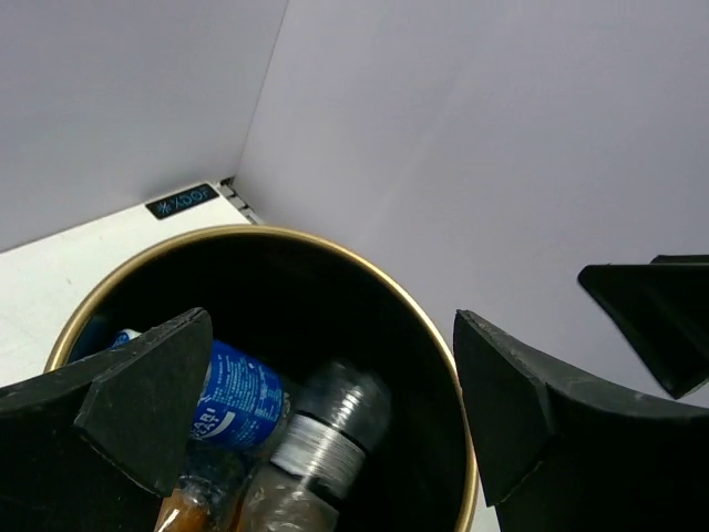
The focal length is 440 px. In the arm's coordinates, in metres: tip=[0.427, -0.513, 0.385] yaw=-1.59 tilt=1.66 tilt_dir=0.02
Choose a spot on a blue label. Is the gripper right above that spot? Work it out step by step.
Blue label: pixel (239, 407)
Where the gripper would land: (193, 522)
Error right in the picture ≈ -0.003 m
Error up in the picture ≈ 0.035 m
Picture right, in the arm's axes = (cos(yaw), sin(yaw)) = (cos(-1.59), sin(-1.59)) = (-0.019, -1.000)
Picture up, in the arm's axes = (-sin(yaw), cos(yaw)) = (1.000, -0.019)
Move = error right × picture right + error up × picture up = -0.003 × (-0.019, -1.000) + 0.035 × (1.000, -0.019) = (0.035, 0.002) m
New position = tip + move = (0.427, -0.513) + (0.035, 0.002) = (0.462, -0.511) m
Length of the move = √(0.035² + 0.002²) = 0.035 m
Lined up (within 0.02 m)? 0.035 ≥ 0.02, so no
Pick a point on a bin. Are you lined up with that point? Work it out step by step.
Bin: pixel (291, 298)
Where the gripper would land: (193, 522)
Error right in the picture ≈ 0.019 m
Error up in the picture ≈ 0.119 m
Picture right, in the arm's axes = (cos(yaw), sin(yaw)) = (cos(-1.59), sin(-1.59)) = (-0.019, -1.000)
Picture up, in the arm's axes = (-sin(yaw), cos(yaw)) = (1.000, -0.019)
Move = error right × picture right + error up × picture up = 0.019 × (-0.019, -1.000) + 0.119 × (1.000, -0.019) = (0.119, -0.021) m
New position = tip + move = (0.427, -0.513) + (0.119, -0.021) = (0.546, -0.534) m
Length of the move = √(0.119² + (-0.021)²) = 0.121 m
Lined up (within 0.02 m)? 0.121 ≥ 0.02, so no
